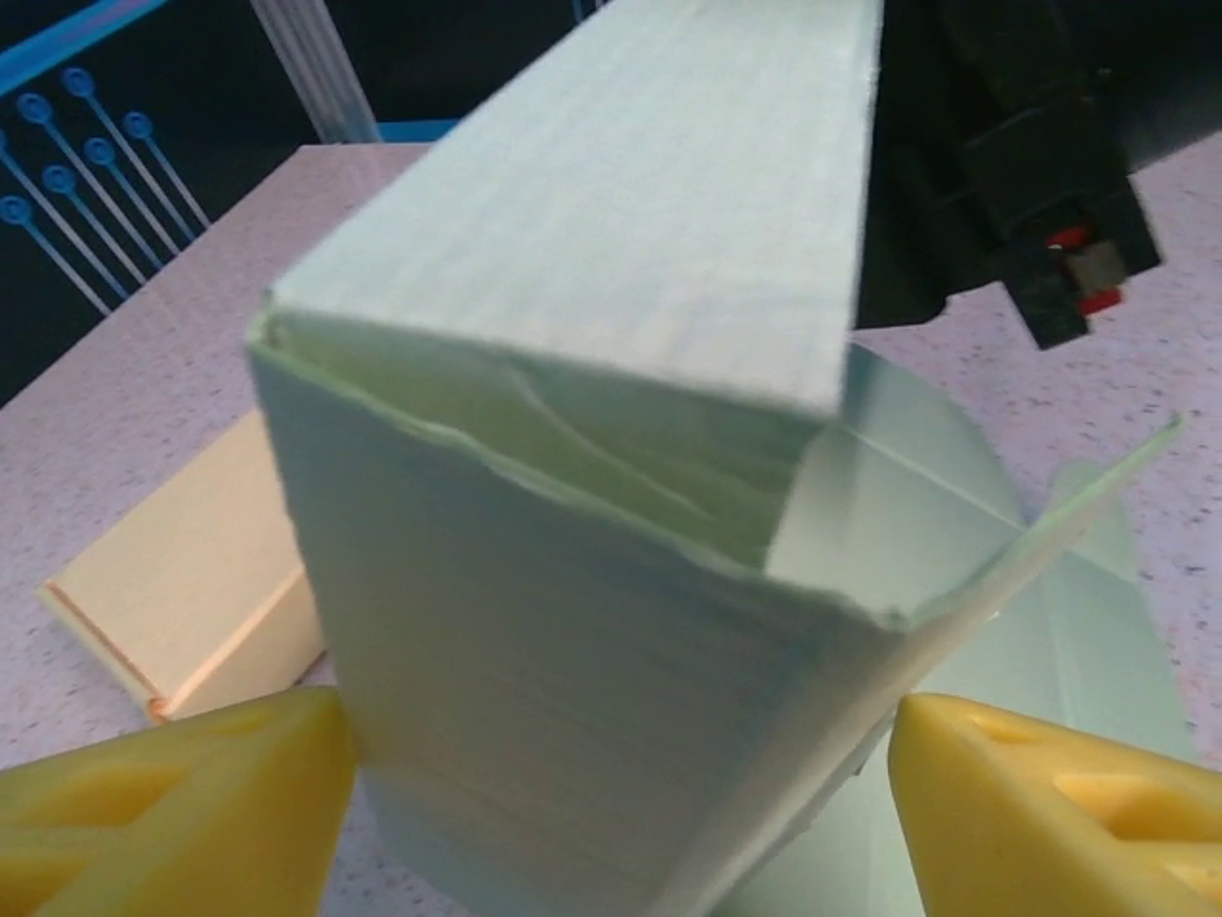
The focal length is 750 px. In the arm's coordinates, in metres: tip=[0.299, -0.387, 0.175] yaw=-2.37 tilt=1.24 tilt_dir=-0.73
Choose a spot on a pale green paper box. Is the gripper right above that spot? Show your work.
Pale green paper box: at (573, 572)
Spot straight below the gripper: (621, 730)
Gap right in the picture ≈ 0.006 m (measured parallel to the ground, though from here the point appears left of the landing spot)
Gap up in the picture ≈ -0.007 m (measured parallel to the ground, though from here the point appears above the landing spot)
Picture right, in the arm's axes = (cos(yaw), sin(yaw)) = (cos(-2.37), sin(-2.37)) = (-0.717, -0.697)
Picture up, in the arm's axes = (-sin(yaw), cos(yaw)) = (0.697, -0.717)
Move = gap right × picture right + gap up × picture up = 0.006 × (-0.717, -0.697) + (-0.007) × (0.697, -0.717) = (-0.009, 0.001) m
Target = tip + move = (0.299, -0.387) + (-0.009, 0.001) = (0.290, -0.386) m
Length of the move = √((-0.009)² + 0.001²) = 0.009 m
Lined up (within 0.02 m)? 0.009 < 0.02, so yes
